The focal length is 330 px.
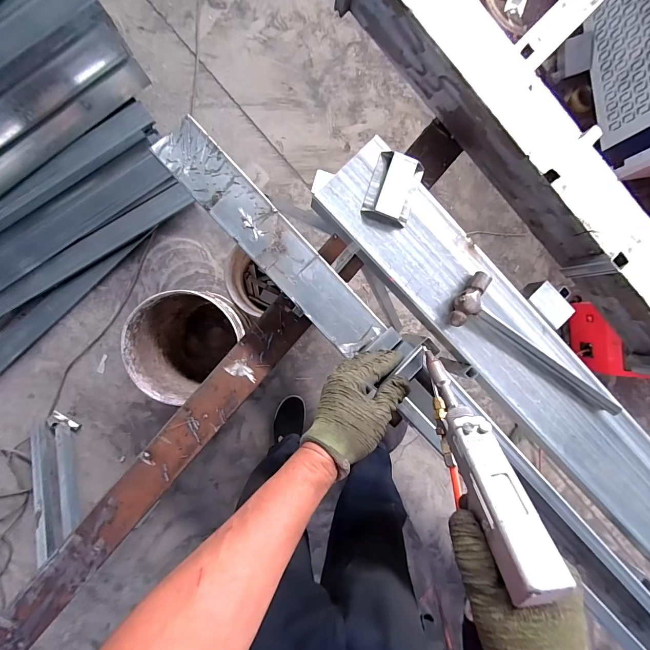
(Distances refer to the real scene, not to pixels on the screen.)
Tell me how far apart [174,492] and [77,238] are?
3.127ft

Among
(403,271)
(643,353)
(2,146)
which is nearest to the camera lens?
(403,271)

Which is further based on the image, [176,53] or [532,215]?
[176,53]

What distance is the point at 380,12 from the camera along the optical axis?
530 mm

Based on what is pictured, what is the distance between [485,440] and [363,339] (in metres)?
0.248

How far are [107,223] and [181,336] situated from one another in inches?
17.59

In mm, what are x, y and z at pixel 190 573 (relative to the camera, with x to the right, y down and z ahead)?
(-109, 202, 272)

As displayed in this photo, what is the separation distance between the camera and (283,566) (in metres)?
0.311

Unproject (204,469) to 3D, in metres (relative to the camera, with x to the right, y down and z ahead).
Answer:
(-0.447, 0.536, 1.237)

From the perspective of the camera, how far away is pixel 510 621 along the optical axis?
24.4 centimetres

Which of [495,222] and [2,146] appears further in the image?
[495,222]

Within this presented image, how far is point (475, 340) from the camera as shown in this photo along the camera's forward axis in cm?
56.0

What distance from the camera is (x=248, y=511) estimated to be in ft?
1.042

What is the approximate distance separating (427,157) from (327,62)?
876 mm

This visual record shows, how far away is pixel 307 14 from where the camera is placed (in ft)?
3.855

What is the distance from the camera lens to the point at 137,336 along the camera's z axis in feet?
2.970

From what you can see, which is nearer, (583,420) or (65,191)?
(583,420)

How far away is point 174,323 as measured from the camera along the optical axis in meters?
1.101

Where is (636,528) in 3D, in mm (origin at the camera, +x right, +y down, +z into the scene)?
(566, 371, 608)

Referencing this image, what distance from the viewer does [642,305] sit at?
1.853ft

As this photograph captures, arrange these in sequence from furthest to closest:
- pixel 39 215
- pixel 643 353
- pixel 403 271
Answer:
pixel 39 215 > pixel 643 353 > pixel 403 271

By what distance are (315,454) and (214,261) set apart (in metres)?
1.015

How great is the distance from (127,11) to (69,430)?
4.650 ft
